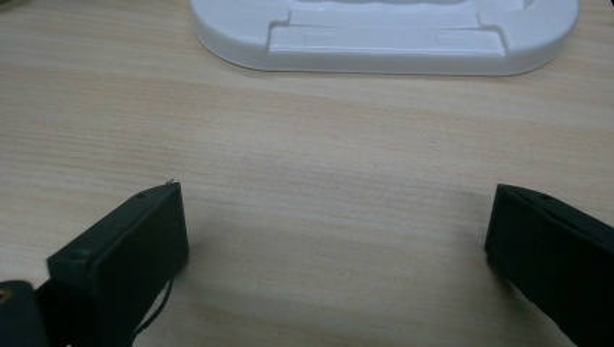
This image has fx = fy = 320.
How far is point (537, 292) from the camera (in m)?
0.07
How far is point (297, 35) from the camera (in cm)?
12.8
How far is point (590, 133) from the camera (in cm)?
11.7
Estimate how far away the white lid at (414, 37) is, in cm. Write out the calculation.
Real size ≈ 14.7 cm
Opposite edges: (200, 37), (564, 37)
Apparent size = 564 - 200 = 364 px
Distance = focal length · real size / apparent size = 320 · 14.7 / 364 = 12.9 cm
